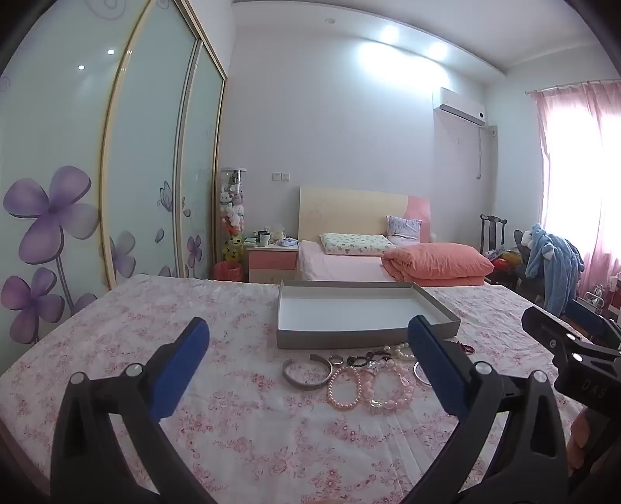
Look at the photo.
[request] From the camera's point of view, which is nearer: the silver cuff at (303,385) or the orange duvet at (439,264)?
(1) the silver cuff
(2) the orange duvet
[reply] (1)
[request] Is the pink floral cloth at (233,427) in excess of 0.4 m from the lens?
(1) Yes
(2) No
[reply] (2)
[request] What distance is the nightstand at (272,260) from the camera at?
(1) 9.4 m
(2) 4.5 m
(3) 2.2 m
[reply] (3)
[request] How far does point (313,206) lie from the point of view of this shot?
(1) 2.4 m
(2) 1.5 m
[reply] (1)
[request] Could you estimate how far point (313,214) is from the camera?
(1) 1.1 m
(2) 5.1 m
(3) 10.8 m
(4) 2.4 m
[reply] (4)
